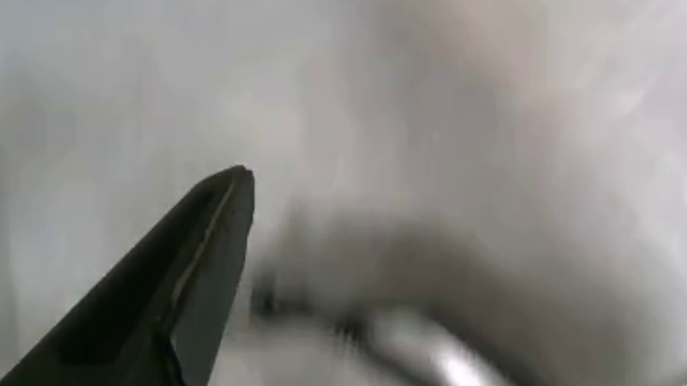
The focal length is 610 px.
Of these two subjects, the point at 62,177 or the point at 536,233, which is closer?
the point at 536,233

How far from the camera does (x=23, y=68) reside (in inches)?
42.33

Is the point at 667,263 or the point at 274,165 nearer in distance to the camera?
the point at 667,263

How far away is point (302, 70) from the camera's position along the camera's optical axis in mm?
869

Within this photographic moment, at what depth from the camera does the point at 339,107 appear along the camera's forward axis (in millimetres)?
842

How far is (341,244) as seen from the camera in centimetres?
83.7

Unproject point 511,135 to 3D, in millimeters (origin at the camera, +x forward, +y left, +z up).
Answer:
(742, -211, 72)

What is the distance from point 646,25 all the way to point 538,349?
414mm

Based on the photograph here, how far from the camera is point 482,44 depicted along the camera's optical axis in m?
0.760

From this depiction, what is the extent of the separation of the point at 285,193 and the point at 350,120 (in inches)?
5.47

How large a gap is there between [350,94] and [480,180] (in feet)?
0.700

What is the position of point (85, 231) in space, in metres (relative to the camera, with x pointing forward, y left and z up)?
(1.024, 0.393, -0.060)

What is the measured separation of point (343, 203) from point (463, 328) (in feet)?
0.755

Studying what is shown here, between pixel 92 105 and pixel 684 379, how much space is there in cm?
92.6

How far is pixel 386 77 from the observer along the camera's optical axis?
2.672 ft

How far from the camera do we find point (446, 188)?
77.7cm

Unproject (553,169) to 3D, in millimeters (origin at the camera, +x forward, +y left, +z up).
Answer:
(719, -256, 29)

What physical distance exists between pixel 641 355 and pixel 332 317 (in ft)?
1.312

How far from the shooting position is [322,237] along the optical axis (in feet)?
2.787

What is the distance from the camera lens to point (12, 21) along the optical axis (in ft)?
3.561

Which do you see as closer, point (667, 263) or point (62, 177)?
point (667, 263)
